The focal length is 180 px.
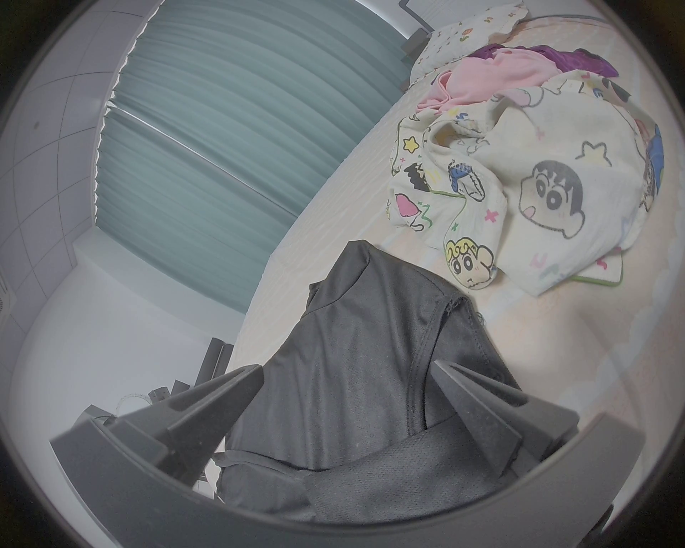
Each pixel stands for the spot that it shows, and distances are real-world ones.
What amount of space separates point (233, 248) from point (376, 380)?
2.013 metres

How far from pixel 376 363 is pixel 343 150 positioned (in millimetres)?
1510

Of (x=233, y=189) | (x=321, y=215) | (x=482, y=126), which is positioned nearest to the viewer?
(x=482, y=126)

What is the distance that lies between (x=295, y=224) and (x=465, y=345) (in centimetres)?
119.3

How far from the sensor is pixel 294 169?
1319 mm

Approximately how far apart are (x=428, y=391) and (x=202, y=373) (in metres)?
2.396

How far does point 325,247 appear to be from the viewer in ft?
1.386

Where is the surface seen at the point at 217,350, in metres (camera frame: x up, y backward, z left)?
(-0.915, -1.854, 1.489)

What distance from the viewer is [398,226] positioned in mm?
233

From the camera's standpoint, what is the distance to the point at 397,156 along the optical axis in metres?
0.236

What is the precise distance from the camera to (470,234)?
0.101 metres

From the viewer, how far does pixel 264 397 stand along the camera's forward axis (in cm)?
28.2

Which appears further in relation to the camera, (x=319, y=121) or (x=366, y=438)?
(x=319, y=121)

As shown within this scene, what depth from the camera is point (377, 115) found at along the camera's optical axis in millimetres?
1104

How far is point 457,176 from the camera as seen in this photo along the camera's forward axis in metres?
0.103

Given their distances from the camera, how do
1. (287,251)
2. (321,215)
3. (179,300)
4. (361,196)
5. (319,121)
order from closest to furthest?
(361,196) < (321,215) < (287,251) < (319,121) < (179,300)

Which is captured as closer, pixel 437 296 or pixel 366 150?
pixel 437 296

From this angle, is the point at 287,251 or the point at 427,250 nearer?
the point at 427,250

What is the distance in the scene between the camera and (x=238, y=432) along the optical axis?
29.5 cm

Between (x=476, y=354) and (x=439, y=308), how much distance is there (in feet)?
0.134

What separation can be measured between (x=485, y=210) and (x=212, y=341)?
8.496ft

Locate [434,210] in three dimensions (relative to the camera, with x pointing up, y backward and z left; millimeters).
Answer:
(56, -148, -81)

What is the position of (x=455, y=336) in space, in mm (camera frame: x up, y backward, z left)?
(-43, -111, -77)
